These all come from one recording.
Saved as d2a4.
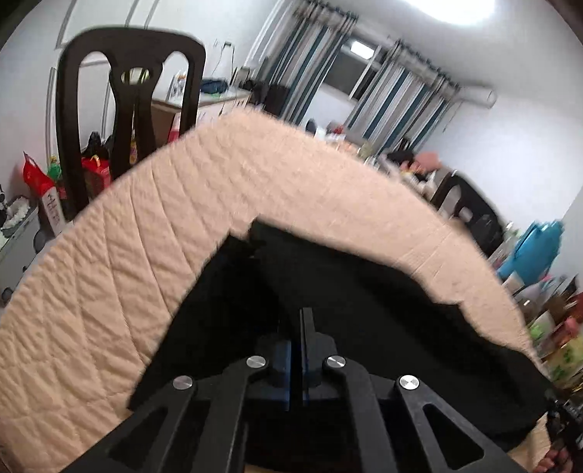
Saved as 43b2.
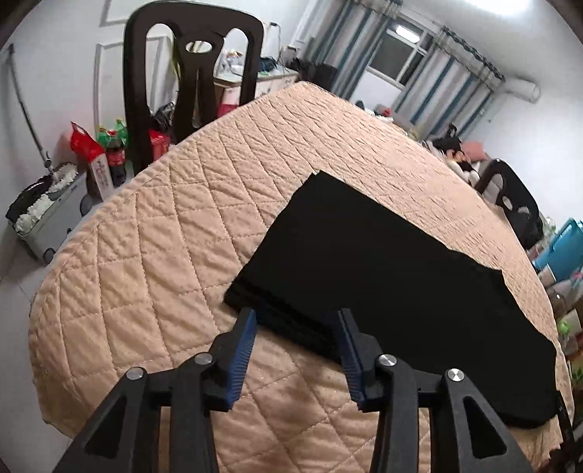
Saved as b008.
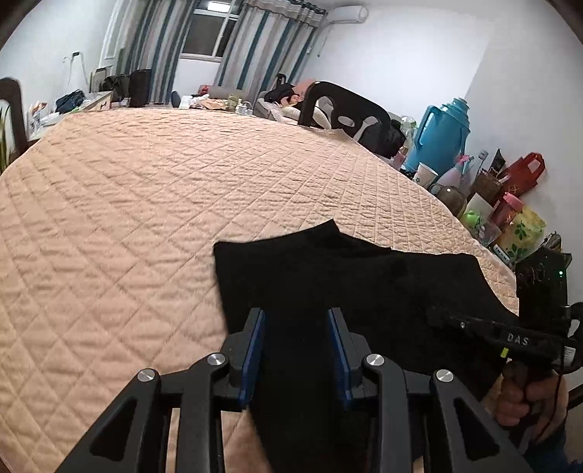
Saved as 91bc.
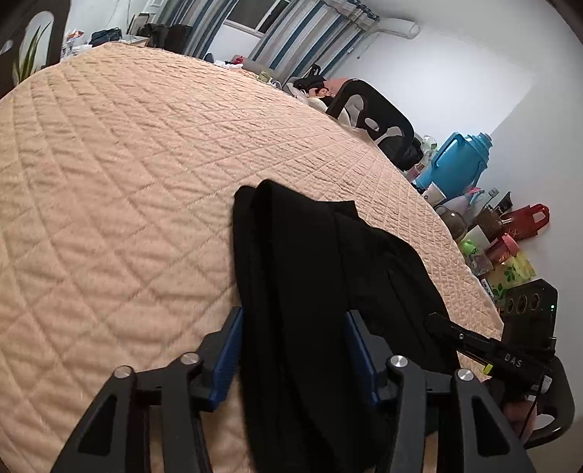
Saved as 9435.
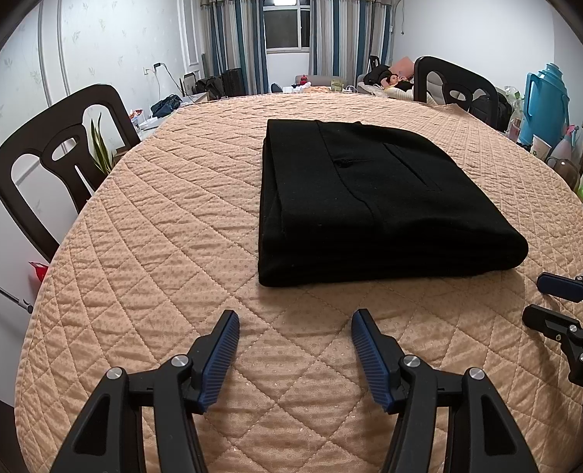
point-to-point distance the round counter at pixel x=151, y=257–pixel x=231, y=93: 403.5 cm
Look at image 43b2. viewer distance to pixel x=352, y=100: 369.7 cm
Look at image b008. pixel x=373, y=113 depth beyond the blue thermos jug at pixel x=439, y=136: 15.3 cm
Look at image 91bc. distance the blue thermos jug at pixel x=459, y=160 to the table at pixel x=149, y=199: 88.2 cm
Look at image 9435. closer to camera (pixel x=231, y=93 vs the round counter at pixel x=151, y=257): the round counter at pixel x=151, y=257
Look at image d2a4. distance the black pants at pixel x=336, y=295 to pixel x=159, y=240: 15.5 cm
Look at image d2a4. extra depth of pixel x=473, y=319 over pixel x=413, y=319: 8.2 cm
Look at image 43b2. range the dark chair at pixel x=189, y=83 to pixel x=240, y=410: 58.2 cm
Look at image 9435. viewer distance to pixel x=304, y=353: 10.8 cm
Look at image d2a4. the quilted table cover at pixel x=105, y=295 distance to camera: 11.5 cm
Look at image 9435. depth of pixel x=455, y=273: 13.5 cm
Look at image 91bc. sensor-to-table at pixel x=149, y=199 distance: 13.6 cm
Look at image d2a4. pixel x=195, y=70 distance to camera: 46.2 cm
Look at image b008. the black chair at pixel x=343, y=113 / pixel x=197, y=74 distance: 382.1 cm
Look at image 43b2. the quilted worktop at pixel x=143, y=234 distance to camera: 12.9 cm
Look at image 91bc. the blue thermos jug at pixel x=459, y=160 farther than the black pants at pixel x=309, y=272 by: 50.7 cm
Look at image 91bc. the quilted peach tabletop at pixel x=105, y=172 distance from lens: 12.5 cm
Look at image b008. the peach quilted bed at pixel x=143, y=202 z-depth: 20.6 cm
